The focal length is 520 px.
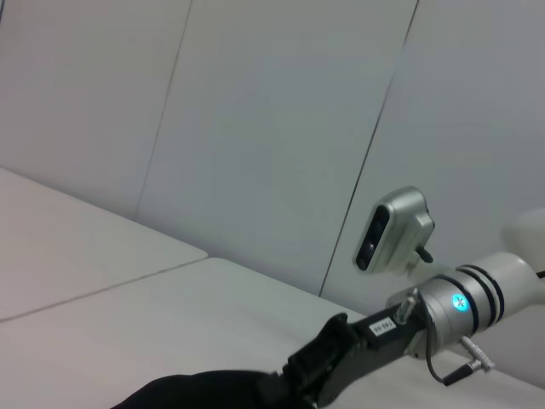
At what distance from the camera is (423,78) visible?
30.48 inches

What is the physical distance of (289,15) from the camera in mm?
822

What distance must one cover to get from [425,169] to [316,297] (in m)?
0.260

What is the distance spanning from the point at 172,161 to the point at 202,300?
1.039 feet

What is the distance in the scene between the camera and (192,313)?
61.8 centimetres

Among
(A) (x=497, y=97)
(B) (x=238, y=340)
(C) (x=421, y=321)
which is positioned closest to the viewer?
(C) (x=421, y=321)

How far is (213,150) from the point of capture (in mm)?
878

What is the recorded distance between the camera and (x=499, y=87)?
74.7cm

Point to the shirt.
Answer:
(203, 389)

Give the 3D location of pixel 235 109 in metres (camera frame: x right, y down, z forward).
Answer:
(-0.052, -0.162, 0.860)

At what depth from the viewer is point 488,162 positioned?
75.9 cm

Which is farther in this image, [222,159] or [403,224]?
[222,159]

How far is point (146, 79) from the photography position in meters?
0.899

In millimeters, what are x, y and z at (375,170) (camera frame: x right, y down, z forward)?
(168, -57, 806)

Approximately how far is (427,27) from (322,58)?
158mm

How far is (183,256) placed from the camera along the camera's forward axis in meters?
0.820

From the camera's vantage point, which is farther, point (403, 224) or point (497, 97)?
point (497, 97)

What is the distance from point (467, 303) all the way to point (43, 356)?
0.361 m
